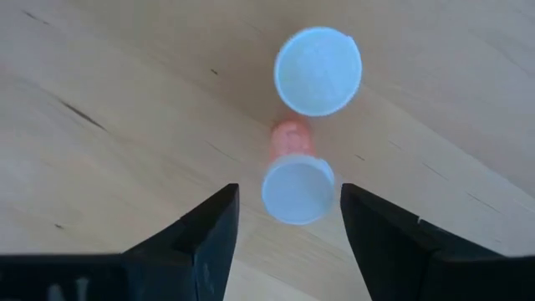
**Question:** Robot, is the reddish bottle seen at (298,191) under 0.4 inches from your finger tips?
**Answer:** No

